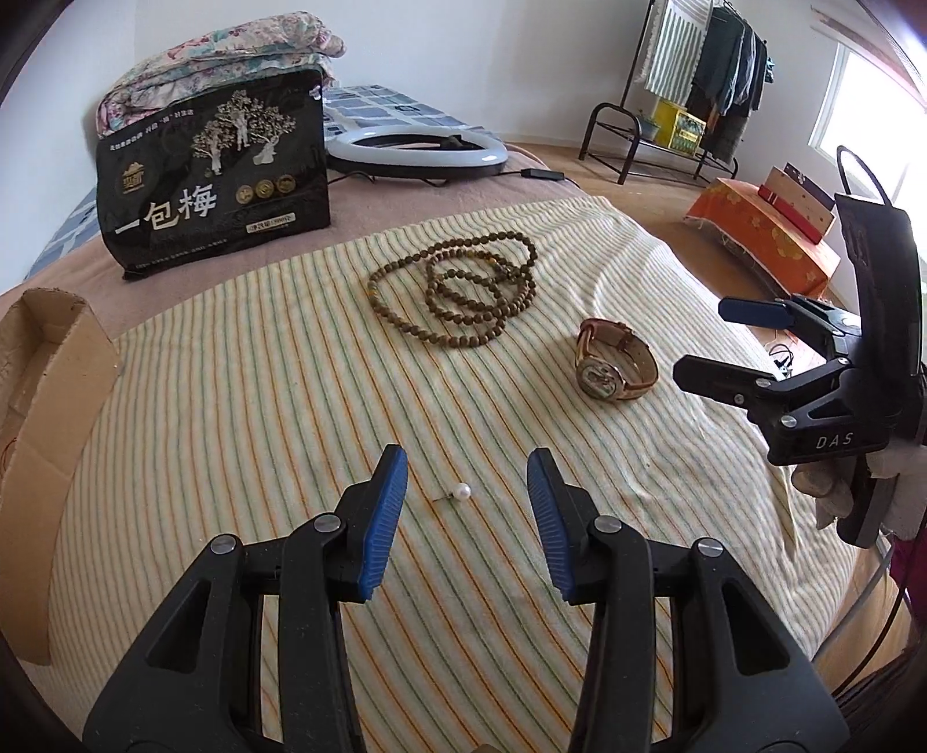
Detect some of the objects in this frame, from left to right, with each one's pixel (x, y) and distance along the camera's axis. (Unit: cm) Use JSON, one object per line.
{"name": "white ring light", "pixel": [373, 150], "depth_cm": 35.3}
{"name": "white pearl earring", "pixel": [462, 492], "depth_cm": 16.2}
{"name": "brown bead necklace", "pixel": [513, 288], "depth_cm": 26.7}
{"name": "brown leather watch", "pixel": [637, 373], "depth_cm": 23.3}
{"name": "yellow box", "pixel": [679, 131], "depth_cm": 144.4}

